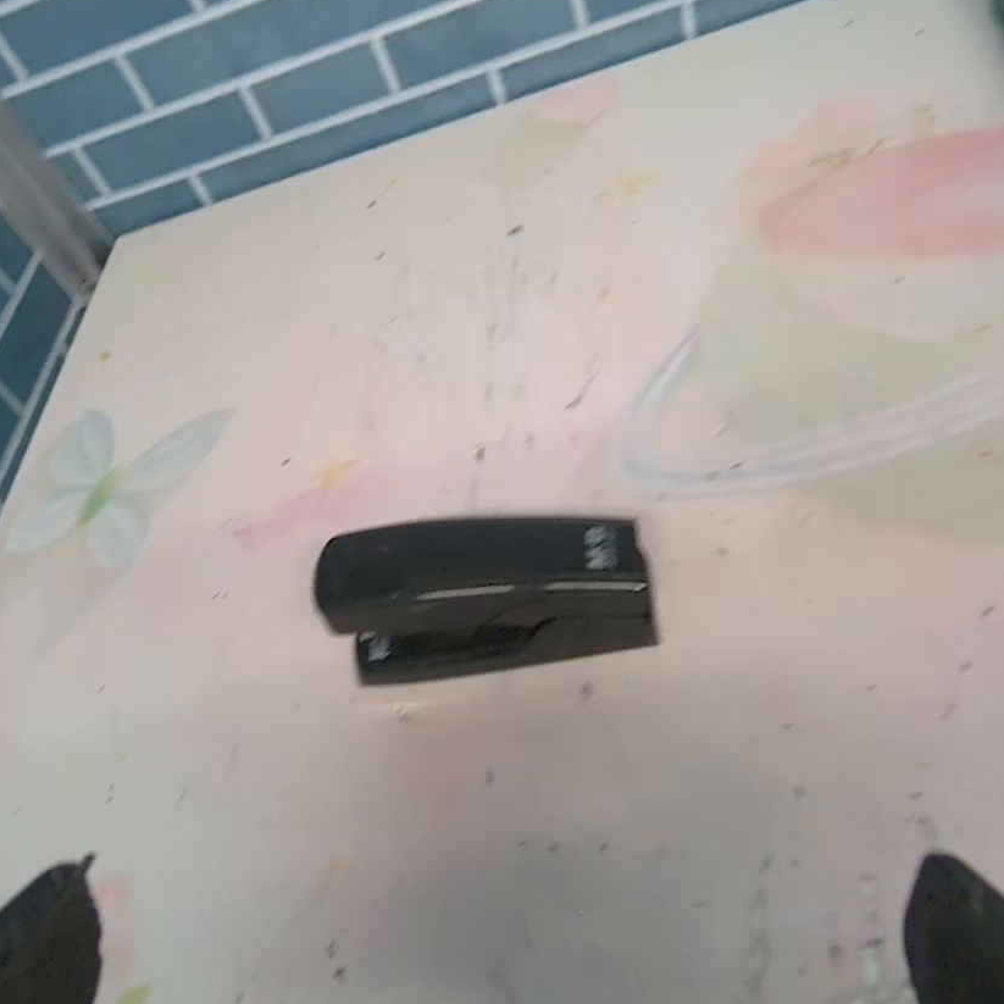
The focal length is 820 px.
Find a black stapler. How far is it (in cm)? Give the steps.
Location: (481, 598)
Edge pixels: (321, 617), (649, 568)
Span in pixels = √((649 − 321)² + (617 − 568)²) = 332 px
Real span ≈ 9.8 cm
Depth = focal length × real span ÷ span in pixels = 820 × 9.8 ÷ 332 = 24.2 cm
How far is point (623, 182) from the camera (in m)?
0.40
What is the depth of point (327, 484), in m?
0.34
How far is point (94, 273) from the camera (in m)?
0.57
